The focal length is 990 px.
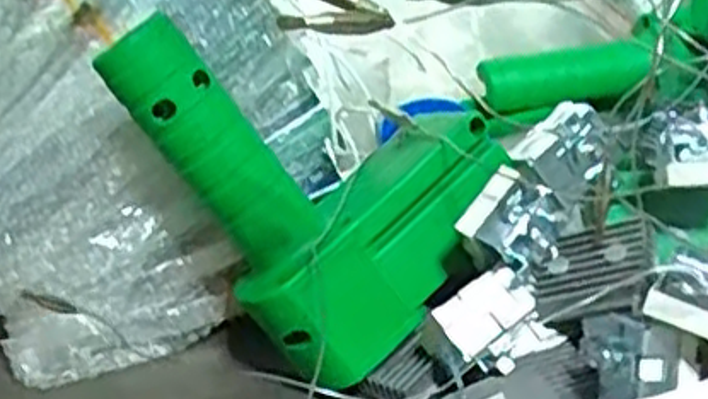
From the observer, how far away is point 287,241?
0.369 meters

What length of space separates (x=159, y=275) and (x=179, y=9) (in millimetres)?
111

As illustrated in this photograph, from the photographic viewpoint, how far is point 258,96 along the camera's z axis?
41.1 cm

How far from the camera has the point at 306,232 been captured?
14.56 inches

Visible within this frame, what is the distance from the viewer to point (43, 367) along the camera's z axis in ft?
1.357

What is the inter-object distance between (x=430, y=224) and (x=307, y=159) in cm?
7.2

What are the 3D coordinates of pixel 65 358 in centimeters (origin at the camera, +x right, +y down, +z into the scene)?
(-12.2, 6.8, 41.9)

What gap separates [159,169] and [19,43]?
10.2 centimetres

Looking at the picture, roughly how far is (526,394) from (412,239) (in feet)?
0.244

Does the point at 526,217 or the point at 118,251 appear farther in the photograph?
the point at 118,251

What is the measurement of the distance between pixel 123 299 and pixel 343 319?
10.3 centimetres

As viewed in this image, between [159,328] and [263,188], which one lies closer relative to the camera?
[263,188]

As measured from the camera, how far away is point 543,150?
39.7 centimetres

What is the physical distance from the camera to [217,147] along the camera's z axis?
1.176 ft

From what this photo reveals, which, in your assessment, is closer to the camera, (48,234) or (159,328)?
(48,234)

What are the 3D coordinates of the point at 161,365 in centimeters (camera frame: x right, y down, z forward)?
(-8.3, 7.2, 42.6)

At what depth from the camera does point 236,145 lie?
36.0 cm

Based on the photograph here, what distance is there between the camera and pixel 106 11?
45.5 centimetres

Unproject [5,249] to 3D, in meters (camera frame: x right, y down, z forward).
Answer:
(-0.138, 0.020, 0.393)

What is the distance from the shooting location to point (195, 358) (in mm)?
431

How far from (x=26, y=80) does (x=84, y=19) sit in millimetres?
39
